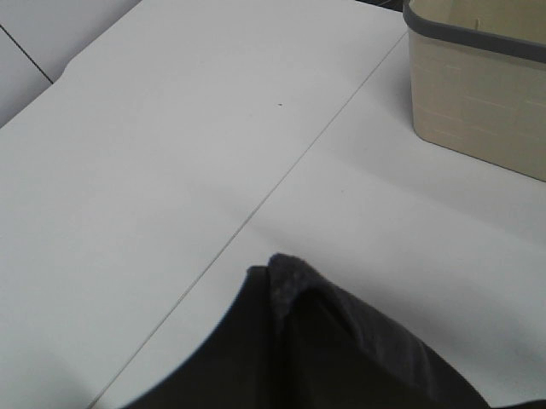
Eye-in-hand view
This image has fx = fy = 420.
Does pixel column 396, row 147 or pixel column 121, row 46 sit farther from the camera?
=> pixel column 121, row 46
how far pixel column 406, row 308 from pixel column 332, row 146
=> 248 mm
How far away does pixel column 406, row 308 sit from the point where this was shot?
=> 478 mm
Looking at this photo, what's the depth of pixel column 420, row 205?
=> 538 mm
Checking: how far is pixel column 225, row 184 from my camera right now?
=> 629 mm
